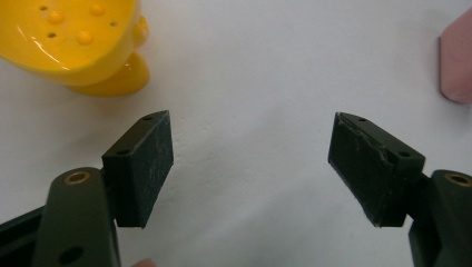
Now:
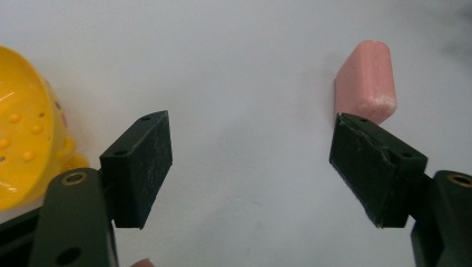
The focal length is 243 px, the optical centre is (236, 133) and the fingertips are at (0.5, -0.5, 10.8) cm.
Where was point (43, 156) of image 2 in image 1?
[103, 43]
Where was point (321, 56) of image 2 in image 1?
[422, 10]
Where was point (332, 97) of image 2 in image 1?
[436, 56]
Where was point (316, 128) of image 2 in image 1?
[418, 87]
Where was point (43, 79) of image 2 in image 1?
out of view
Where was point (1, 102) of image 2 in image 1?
out of view
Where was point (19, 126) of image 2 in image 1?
[75, 2]
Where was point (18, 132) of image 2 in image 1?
[74, 8]
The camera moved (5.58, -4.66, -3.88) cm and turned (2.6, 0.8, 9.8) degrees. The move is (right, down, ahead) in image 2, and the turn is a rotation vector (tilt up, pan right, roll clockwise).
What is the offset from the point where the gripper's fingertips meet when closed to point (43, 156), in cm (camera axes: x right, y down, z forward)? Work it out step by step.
Match in image 1: (103, 43)
Lens distortion: small
Without the rotation = (103, 43) rotated by (-2.6, -0.8, -9.8) degrees = (88, 79)
Disparity in y = 79 − 156 = -77 px
Pixels from centre = 79 − 133 = -54 px
Depth = (focal length × move down − pixels from centre × move ahead) ÷ disparity = (243 × (-4.66) − (-54) × (-3.88)) ÷ (-77) = (-1132.38 − 209.52) ÷ (-77) = -1341.9 ÷ (-77) = 17.4 cm
Right of the camera ≈ -14.0 cm
Down from the camera ≈ 1.6 cm
Offset = (right, down, depth) − fingertips = (-14.0, 1.6, 17.4) − (0.5, -0.5, 10.8) = (-14.5, 2.1, 6.6) cm
Between the fingers? no
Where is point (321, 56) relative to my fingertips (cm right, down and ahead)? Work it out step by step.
Match in image 1: (422, 10)
Lens distortion: small
Without the rotation = (422, 10) rotated by (-2.6, -0.8, -9.8) degrees = (391, -4)
Disparity in x = 391 − 321 = 70 px
Pixels from centre = 391 − 236 = 155 px
Depth = (focal length × move right − pixels from centre × move ahead) ÷ disparity = (243 × 5.58 − 155 × (-3.88)) ÷ 70 = (1355.94 − (-601.4)) ÷ 70 = 1957.34 ÷ 70 = 28.0 cm
Right of the camera ≈ 9.9 cm
Down from the camera ≈ -9.0 cm
Offset = (right, down, depth) − fingertips = (9.9, -9.0, 28.0) − (0.5, -0.5, 10.8) = (9.4, -8.5, 17.2) cm
Between the fingers? no
